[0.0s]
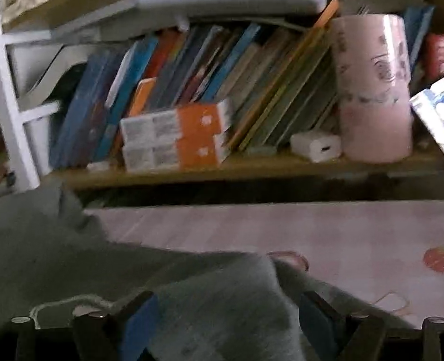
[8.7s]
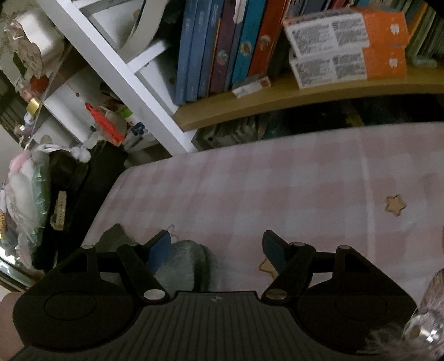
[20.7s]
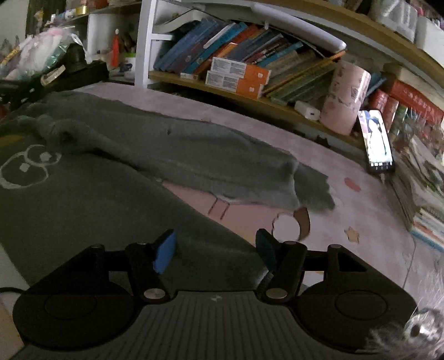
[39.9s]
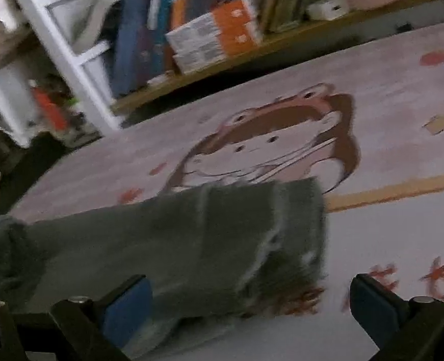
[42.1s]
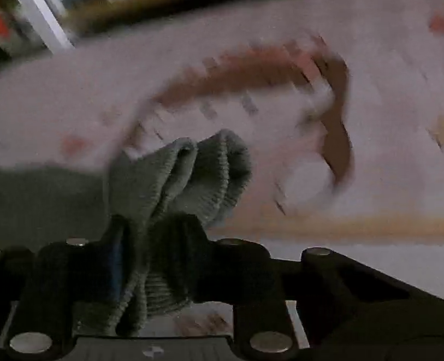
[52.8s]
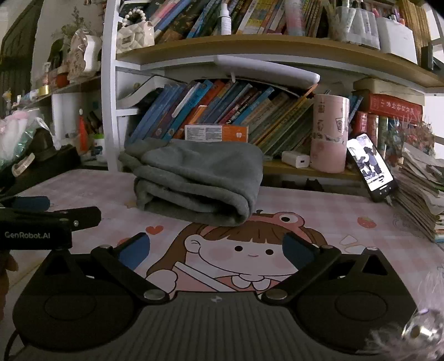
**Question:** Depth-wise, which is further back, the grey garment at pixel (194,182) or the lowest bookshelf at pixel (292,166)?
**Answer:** the lowest bookshelf

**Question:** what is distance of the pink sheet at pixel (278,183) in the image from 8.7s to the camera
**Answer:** 20.2 centimetres

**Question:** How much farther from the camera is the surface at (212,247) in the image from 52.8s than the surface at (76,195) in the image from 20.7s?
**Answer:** 7.9 centimetres

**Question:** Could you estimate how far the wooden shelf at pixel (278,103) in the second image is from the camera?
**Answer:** 23.0 centimetres

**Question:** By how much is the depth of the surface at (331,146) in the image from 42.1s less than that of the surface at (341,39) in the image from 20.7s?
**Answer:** 12.0 centimetres

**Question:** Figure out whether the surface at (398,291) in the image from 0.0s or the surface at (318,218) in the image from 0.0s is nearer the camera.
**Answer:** the surface at (398,291) in the image from 0.0s

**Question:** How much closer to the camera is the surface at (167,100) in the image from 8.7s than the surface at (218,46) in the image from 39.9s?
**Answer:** 25.2 centimetres

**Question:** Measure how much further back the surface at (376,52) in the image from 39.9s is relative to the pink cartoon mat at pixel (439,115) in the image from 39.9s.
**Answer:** 16.3 centimetres

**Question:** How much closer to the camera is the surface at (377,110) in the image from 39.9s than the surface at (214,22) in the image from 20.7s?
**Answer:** 14.4 centimetres

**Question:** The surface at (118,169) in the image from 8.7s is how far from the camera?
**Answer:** 45.9 centimetres

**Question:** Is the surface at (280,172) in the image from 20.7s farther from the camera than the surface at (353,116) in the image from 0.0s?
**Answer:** no

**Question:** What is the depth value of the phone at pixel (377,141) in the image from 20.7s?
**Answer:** 35.8 centimetres

